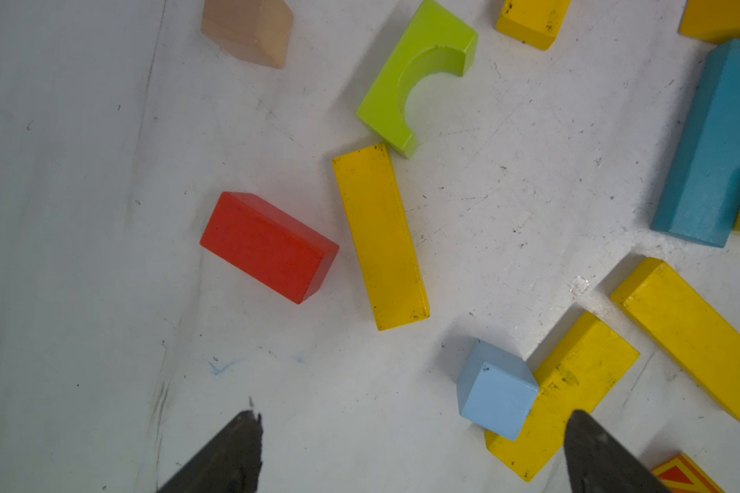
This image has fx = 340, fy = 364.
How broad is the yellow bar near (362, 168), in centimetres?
2.9 cm.
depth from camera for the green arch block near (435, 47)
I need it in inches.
6.1 in.
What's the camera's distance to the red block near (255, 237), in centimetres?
16.8 cm.
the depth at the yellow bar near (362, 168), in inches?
6.9 in.
